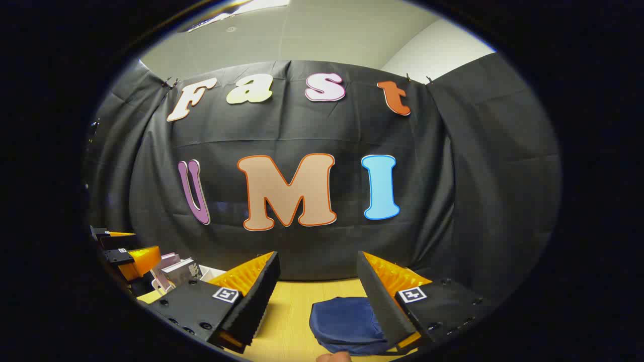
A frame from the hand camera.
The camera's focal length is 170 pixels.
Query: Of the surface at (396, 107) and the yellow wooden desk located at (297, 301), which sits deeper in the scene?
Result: The surface at (396, 107) sits farther back.
